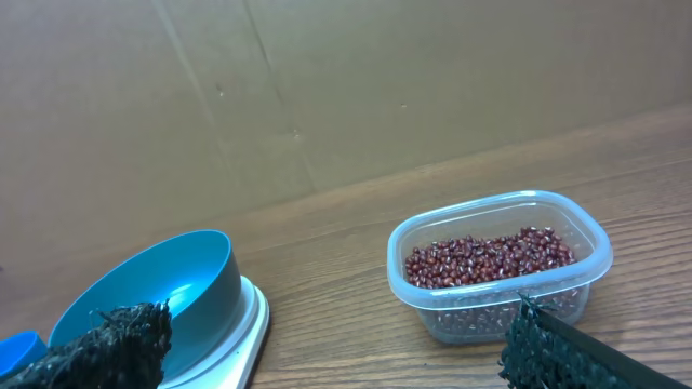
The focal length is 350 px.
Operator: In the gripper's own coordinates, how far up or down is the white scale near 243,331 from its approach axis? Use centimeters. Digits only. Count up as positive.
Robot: -19.0
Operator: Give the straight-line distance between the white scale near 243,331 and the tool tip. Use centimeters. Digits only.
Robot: 27.8
